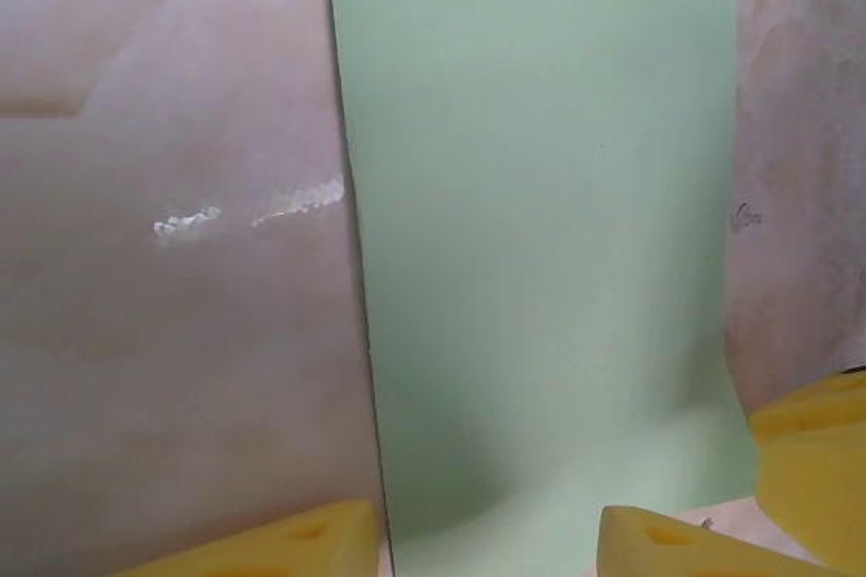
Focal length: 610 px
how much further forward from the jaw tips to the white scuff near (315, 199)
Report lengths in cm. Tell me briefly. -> Around 1.5 cm to go.
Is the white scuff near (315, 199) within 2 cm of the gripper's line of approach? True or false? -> false
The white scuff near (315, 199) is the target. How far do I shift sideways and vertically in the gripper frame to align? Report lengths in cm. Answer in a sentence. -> Move 2.5 cm to the left and 4.8 cm up.
